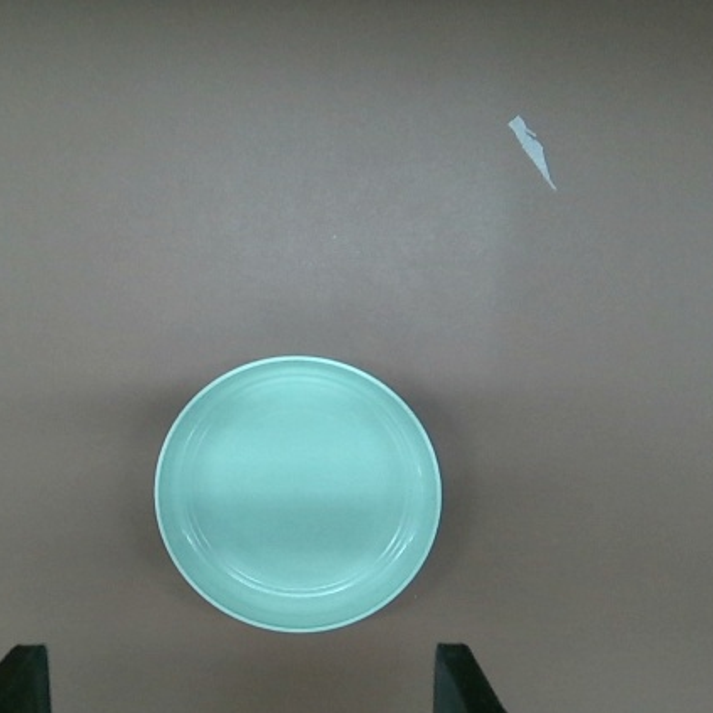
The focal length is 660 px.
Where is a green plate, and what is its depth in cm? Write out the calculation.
Location: (300, 479)
Endpoints: (155, 494), (440, 494)
Apparent size = 440 − 155 = 285 px
Physical size ≈ 19.9 cm
Depth = focal length × physical size / apparent size = 660 × 19.9 / 285 = 46.1 cm
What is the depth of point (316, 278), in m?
0.456
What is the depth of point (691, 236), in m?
0.439
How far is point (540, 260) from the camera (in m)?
0.447
